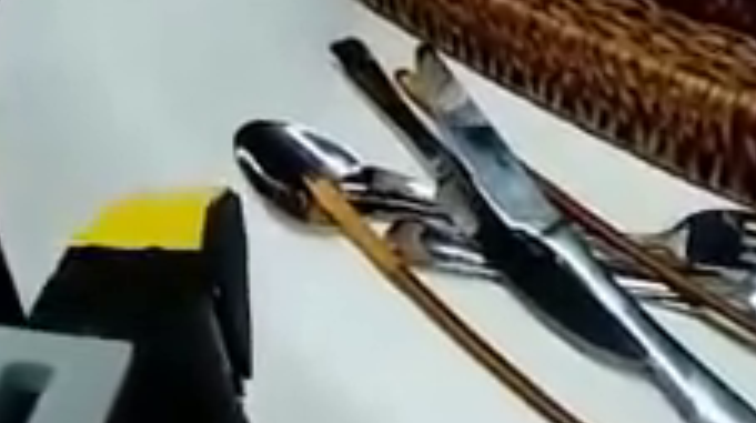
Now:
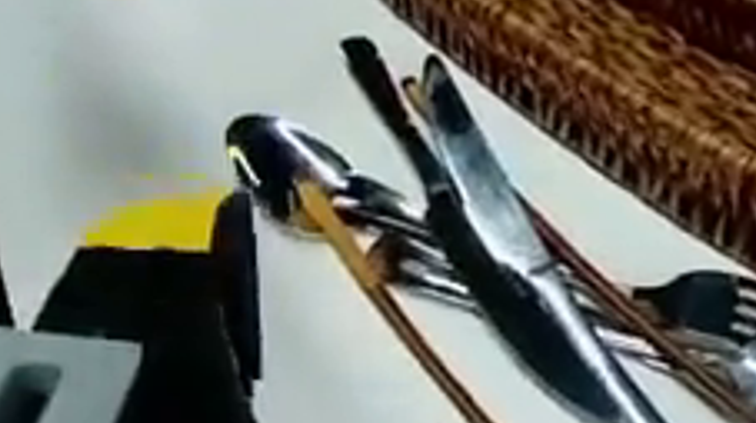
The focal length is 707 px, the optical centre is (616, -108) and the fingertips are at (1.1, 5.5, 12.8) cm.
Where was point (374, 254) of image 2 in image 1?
[391, 238]
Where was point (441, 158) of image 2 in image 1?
[443, 139]
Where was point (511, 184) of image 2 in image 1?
[514, 155]
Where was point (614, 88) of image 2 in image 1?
[601, 48]
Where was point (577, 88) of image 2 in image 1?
[565, 59]
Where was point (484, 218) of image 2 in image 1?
[493, 189]
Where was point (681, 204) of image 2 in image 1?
[677, 154]
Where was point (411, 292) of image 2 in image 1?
[433, 269]
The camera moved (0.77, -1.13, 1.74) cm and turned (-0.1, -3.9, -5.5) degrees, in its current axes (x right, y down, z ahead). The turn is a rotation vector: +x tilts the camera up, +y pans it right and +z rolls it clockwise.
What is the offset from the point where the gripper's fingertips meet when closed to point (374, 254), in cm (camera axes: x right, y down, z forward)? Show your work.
In image 1: (391, 238)
Lens distortion: too large to triangulate
Estimated depth ≈ 22.2 cm
Right of the camera ≈ -8.8 cm
Down from the camera ≈ 13.2 cm
Offset = (right, down, depth) − fingertips = (-8.8, 13.2, 22.2) − (1.1, 5.5, 12.8) = (-9.9, 7.7, 9.4) cm
Would the fingertips close on that exact spot? no
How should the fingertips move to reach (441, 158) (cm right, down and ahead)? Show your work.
In image 1: (443, 139)
Lens distortion: too large to triangulate
Estimated depth ≈ 25.9 cm
Right of the camera ≈ -6.9 cm
Down from the camera ≈ 10.5 cm
Offset = (right, down, depth) − fingertips = (-6.9, 10.5, 25.9) − (1.1, 5.5, 12.8) = (-8.0, 5.0, 13.1) cm
Would the fingertips close on that exact spot? no
